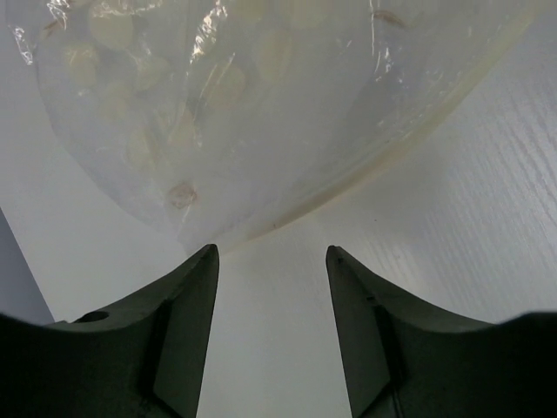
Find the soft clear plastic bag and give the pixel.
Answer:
(261, 112)

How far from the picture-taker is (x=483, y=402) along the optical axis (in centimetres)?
4.6

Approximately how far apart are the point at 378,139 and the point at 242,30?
0.348ft

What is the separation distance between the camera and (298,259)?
22.4cm

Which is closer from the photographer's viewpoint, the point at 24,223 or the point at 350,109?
the point at 350,109

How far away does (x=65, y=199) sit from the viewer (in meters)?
0.327

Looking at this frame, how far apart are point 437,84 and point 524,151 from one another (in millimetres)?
51

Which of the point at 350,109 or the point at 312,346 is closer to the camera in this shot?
the point at 350,109

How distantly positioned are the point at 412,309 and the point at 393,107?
126 millimetres

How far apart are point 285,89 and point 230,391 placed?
24.3 cm

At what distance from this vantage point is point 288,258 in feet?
0.745

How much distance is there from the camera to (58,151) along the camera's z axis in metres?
0.315

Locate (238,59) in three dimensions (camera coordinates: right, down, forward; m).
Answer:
(-0.026, -0.095, 0.211)

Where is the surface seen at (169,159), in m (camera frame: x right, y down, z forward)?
(-0.083, -0.039, 0.255)

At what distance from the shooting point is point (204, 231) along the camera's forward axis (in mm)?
255

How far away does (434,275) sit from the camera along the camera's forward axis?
18.7 cm

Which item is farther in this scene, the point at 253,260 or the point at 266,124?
the point at 253,260

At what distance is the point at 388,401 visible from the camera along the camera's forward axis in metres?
0.075
